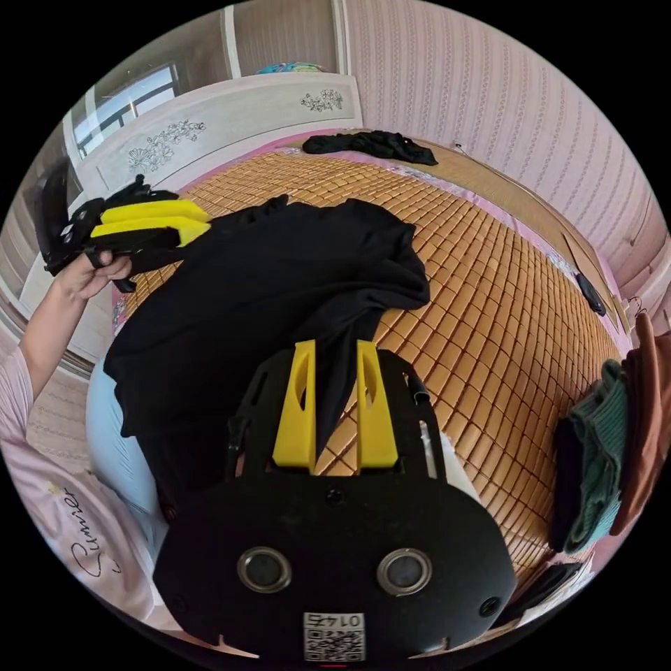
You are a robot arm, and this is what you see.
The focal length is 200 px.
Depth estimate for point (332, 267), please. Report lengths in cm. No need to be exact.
29 centimetres
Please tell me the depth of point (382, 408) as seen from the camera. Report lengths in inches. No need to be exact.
3 inches
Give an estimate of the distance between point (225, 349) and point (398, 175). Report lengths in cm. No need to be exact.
68 centimetres
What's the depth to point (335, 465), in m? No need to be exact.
0.19 metres
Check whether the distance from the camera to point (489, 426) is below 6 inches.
No
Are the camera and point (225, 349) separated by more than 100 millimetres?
Yes
